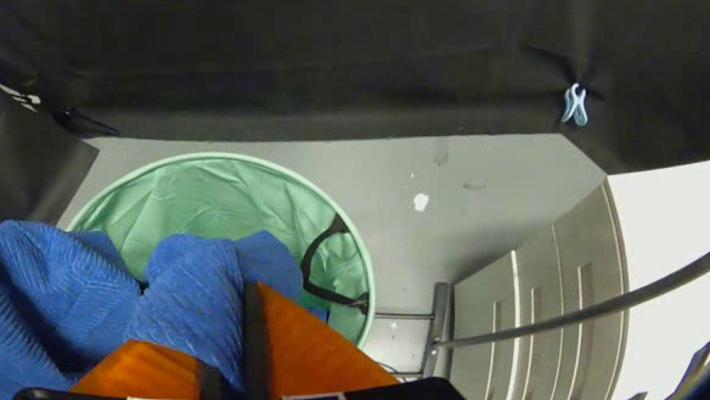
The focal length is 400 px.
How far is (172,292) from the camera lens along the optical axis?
0.110 m

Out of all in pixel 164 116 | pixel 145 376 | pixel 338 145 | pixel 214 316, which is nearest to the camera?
pixel 145 376

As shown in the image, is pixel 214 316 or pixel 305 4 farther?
pixel 305 4

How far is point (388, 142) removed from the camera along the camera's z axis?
1.057 m

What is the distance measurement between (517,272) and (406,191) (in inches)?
18.32

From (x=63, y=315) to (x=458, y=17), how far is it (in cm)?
83.3

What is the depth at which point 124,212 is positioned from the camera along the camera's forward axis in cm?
46.0

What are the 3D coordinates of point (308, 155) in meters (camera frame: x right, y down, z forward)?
(-0.125, -0.136, 1.036)

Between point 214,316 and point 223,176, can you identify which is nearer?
point 214,316

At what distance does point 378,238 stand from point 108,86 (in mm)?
786

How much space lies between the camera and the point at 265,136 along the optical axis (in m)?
1.032

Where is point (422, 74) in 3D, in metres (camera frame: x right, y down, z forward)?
(0.173, -0.317, 0.872)

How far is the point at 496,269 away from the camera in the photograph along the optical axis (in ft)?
2.229

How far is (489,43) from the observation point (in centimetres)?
79.3

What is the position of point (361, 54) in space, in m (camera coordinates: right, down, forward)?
(0.028, -0.346, 0.787)

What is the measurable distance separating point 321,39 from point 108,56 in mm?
472

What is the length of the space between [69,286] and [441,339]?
837 mm

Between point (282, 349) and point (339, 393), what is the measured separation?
3.0 centimetres

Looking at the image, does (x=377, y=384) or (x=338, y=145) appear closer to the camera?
(x=377, y=384)

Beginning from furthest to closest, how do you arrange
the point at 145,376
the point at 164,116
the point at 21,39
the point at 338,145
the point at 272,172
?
the point at 338,145 → the point at 164,116 → the point at 21,39 → the point at 272,172 → the point at 145,376

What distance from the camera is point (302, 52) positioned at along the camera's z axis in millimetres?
760

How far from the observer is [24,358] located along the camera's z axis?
0.299 feet

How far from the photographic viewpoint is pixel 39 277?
11.8 centimetres
